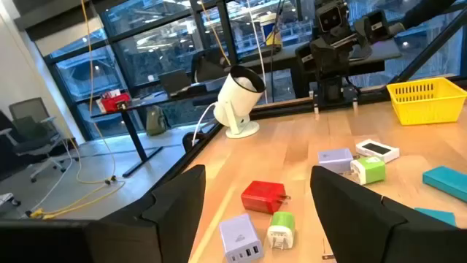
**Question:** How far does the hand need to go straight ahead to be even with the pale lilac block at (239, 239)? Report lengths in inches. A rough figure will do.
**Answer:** Still 5 in.

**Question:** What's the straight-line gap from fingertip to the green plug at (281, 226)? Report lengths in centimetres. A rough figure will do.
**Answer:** About 21 cm from the green plug at (281, 226).

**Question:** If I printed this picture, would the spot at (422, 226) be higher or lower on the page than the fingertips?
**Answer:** The spot at (422, 226) is lower in the picture.

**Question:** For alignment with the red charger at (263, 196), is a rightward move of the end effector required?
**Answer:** Yes.

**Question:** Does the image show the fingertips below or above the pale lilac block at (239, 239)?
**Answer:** In the image, the fingertips are above the pale lilac block at (239, 239).

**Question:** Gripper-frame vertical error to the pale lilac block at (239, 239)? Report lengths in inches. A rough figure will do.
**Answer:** Move 7 in down.

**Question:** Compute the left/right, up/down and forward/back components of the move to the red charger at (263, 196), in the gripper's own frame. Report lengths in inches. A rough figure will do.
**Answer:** Move the gripper 1 in right, 6 in down and 8 in forward.

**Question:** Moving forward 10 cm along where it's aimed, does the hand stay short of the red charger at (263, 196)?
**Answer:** Yes.

